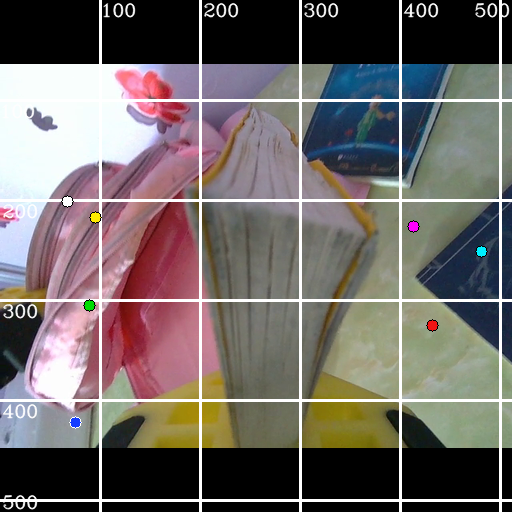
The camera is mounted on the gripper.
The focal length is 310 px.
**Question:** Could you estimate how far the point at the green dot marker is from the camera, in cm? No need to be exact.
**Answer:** 22cm or so.

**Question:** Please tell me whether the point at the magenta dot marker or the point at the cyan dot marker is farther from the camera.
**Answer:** The point at the magenta dot marker, it's more distant.

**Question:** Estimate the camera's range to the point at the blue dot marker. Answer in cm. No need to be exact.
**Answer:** That's 55cm.

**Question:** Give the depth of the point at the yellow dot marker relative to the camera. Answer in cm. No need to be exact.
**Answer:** Roughly 23cm from the viewpoint.

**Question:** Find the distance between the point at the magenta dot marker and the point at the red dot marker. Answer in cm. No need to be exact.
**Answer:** ~9cm

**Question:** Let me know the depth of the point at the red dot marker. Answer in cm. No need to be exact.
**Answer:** 25cm.

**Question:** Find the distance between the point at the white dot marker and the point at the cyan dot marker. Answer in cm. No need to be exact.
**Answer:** Approximately 33cm.

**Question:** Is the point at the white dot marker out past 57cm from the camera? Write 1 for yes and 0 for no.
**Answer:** 0

